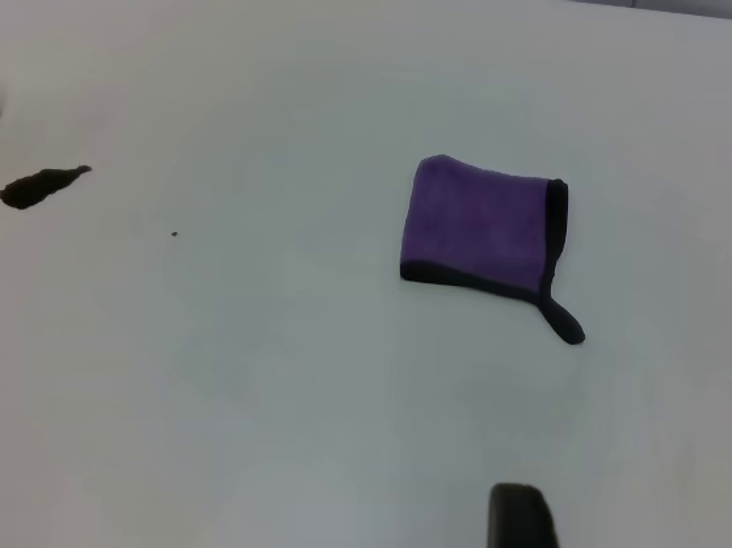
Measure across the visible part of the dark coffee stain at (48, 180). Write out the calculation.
Actual span ≈ 6.2 cm
Edges: (5, 202), (80, 165)
Apparent span = √((80 − 5)² + (202 − 165)²) = 84 px
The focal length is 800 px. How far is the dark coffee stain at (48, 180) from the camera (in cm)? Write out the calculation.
Depth = focal length × actual span / apparent span = 800 × 6.2 / 84 = 59.0 cm
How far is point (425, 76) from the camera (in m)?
0.698
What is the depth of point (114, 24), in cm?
71.8
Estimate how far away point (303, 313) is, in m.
0.557
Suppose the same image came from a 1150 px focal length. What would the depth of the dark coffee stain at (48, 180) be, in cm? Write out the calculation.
Depth = focal length × actual span / apparent span = 1150 × 6.2 / 84 = 84.9 cm
